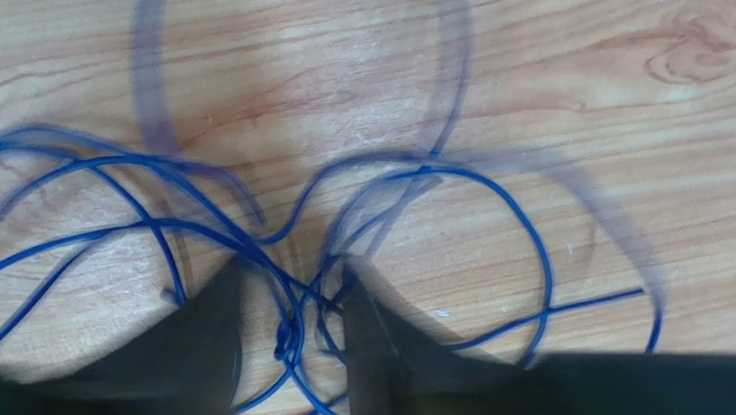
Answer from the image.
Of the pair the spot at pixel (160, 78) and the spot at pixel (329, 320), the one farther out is the spot at pixel (329, 320).
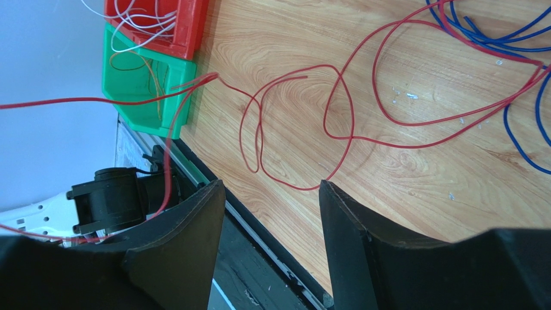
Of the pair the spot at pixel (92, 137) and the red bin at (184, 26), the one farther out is the spot at pixel (92, 137).
